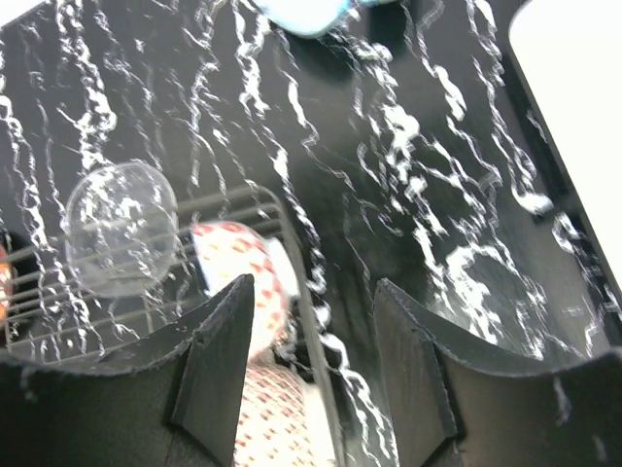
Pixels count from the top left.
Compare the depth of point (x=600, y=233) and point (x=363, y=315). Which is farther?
point (x=363, y=315)
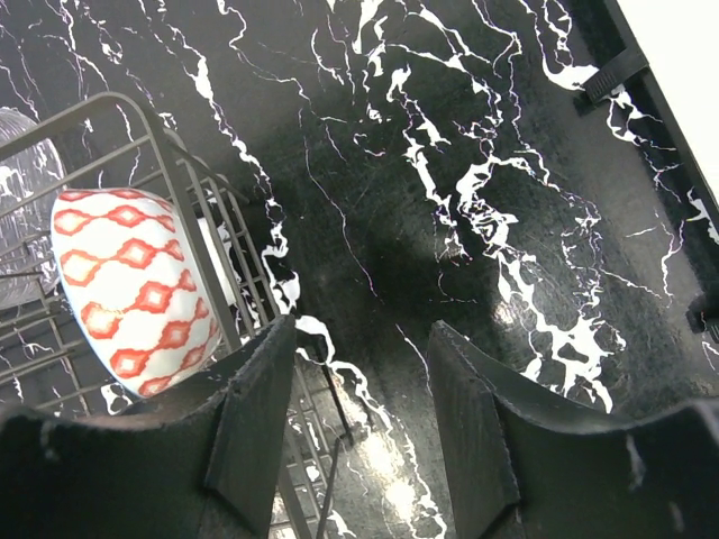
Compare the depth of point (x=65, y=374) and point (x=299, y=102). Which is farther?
point (x=65, y=374)
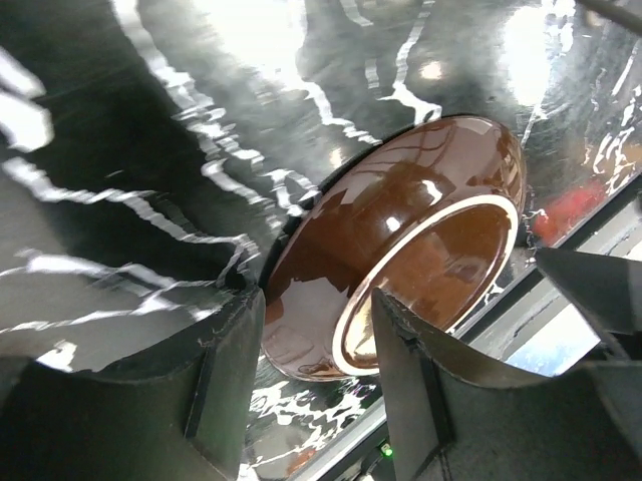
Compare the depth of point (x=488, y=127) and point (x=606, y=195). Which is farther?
point (x=606, y=195)
